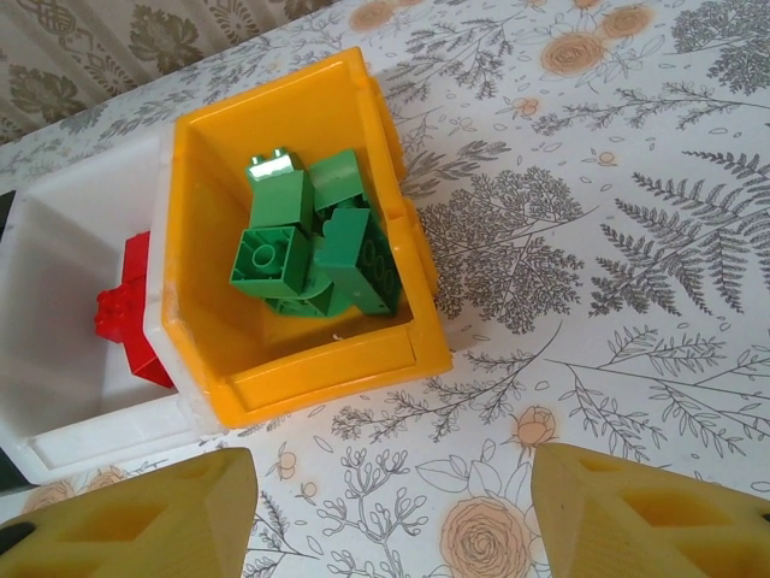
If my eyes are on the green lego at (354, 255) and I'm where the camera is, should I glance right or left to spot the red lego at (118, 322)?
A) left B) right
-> A
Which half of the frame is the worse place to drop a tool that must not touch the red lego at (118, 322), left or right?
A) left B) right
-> A
